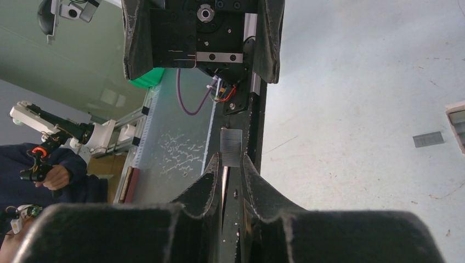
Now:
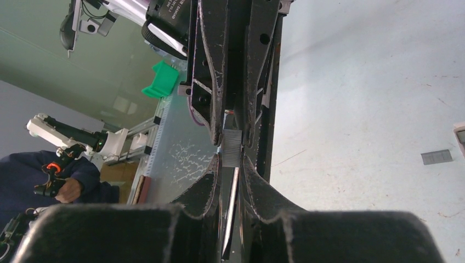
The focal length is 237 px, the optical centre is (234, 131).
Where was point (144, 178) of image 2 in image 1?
[132, 169]
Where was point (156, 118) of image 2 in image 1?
[144, 108]
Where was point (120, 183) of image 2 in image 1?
[108, 176]
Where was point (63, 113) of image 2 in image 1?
[47, 105]
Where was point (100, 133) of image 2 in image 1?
[86, 125]
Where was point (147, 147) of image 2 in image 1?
[135, 138]
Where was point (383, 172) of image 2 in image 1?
[374, 156]
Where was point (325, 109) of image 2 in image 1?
[316, 95]
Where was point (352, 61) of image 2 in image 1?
[344, 45]
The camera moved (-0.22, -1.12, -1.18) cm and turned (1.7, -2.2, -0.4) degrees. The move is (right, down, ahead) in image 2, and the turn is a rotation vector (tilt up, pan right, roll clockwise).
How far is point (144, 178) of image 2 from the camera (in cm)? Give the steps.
Match in image 1: (132, 169)
Lens distortion: small
Corrected for the turn = (132, 169) rotated by (-1.7, 2.2, 0.4) degrees = (142, 175)
Disparity in y = 175 - 178 = -3 px, too small to triangulate
Estimated depth ≈ 74.7 cm
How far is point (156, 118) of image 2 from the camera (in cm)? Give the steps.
Match in image 1: (144, 108)
Lens distortion: small
Corrected for the turn = (144, 108) rotated by (-1.7, 2.2, 0.4) degrees = (155, 115)
Disparity in y = 115 - 118 = -3 px, too small to triangulate
Estimated depth ≈ 89.9 cm
